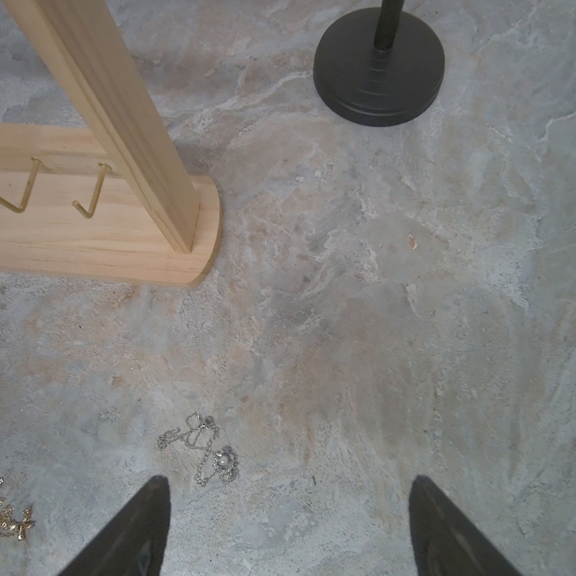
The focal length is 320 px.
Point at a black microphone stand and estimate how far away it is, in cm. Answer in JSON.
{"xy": [379, 74], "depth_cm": 28.5}
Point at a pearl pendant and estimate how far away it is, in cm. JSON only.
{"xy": [224, 461], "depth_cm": 21.8}
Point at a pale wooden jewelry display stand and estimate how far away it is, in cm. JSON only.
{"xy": [59, 234], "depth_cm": 25.6}
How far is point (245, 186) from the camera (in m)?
0.28
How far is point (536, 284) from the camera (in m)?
0.25
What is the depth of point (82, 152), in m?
0.17
